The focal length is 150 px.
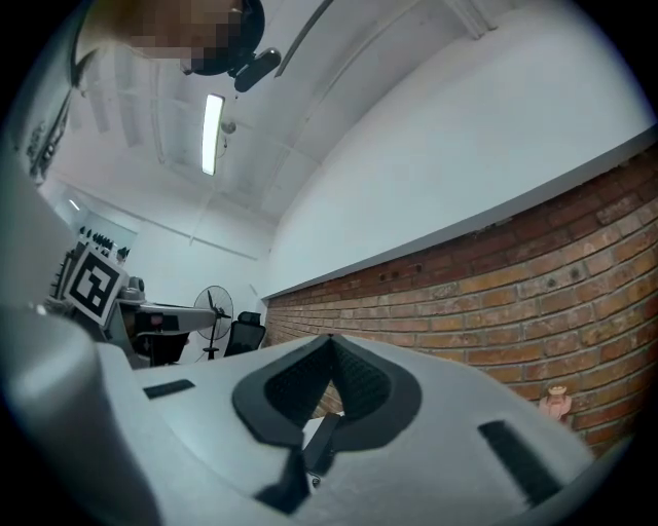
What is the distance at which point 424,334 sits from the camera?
0.492 m

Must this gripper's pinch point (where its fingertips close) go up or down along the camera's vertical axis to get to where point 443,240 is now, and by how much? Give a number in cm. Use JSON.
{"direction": "up", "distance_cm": 12.4}

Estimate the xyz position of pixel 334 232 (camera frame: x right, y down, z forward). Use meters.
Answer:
(0.029, -0.183, 1.019)

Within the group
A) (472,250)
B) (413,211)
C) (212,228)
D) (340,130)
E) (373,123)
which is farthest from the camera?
(212,228)

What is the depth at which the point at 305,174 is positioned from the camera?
208.9 cm

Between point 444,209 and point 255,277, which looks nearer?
point 444,209

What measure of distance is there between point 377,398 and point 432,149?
837 mm

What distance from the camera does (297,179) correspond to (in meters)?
2.196

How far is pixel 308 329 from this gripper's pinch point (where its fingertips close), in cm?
119.3

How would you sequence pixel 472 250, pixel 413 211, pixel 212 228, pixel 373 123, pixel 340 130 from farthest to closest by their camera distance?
pixel 212 228
pixel 340 130
pixel 373 123
pixel 413 211
pixel 472 250

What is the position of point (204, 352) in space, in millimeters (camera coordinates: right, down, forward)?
(-1991, 1466, 1828)

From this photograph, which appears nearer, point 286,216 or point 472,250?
point 472,250

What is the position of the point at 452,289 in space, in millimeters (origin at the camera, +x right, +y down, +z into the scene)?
(431, 102, 459)

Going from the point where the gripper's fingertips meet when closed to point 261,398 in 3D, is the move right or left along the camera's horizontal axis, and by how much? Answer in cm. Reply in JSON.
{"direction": "left", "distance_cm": 2.0}

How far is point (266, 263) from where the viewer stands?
286.2 centimetres

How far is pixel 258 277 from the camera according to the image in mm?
2697

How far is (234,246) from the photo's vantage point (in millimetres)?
2621

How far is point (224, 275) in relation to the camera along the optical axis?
2.375 meters

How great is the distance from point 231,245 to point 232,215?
651 mm

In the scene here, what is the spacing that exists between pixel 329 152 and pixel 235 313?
280.4 cm

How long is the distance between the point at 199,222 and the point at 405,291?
333.7cm

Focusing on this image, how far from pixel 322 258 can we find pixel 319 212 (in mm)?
540

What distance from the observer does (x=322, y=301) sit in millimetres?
1142

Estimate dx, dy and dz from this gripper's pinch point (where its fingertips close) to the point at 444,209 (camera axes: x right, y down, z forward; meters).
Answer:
(0.388, -0.224, 0.329)

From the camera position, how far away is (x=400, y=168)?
663mm

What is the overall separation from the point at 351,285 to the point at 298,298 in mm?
781
